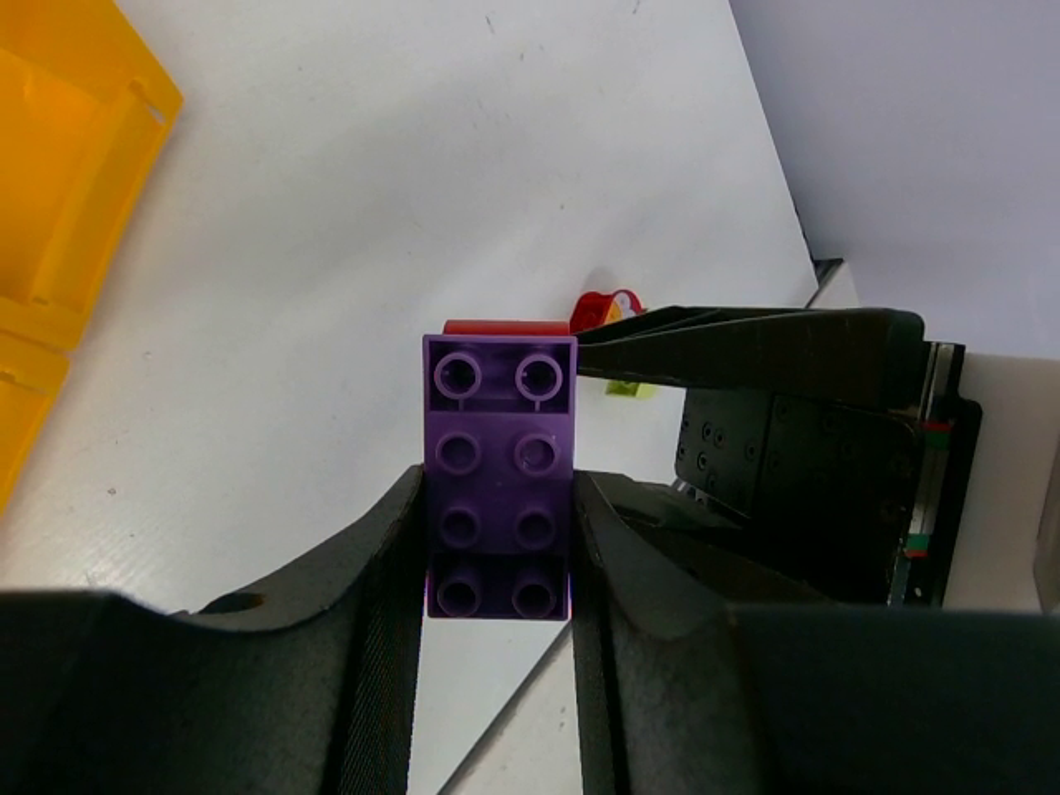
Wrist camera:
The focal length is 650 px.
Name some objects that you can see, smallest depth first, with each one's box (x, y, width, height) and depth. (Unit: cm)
1. red toy brick: [444, 320, 127, 16], 13.7 cm
2. yellow plastic bin: [0, 0, 182, 510], 27.4 cm

